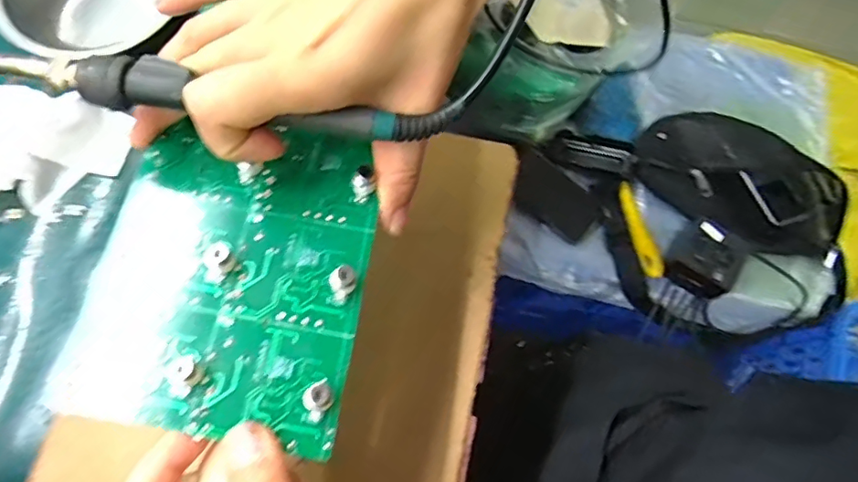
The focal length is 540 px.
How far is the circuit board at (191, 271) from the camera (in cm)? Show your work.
Opposite edges: (187, 120), (130, 423)
Physical span ≈ 12.4 cm
Apparent span = sqrt((187 - 130)^2 + (423 - 120)^2) = 308 px
Depth = focal length * physical span / apparent span = 540 * 12.4 / 308 = 21.7 cm
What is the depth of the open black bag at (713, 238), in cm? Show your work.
Opposite edges: (604, 220), (844, 220)
Physical span ≈ 33.0 cm
Apparent span = 844 - 604 = 240 px
Depth = focal length * physical span / apparent span = 540 * 33.0 / 240 = 74.2 cm
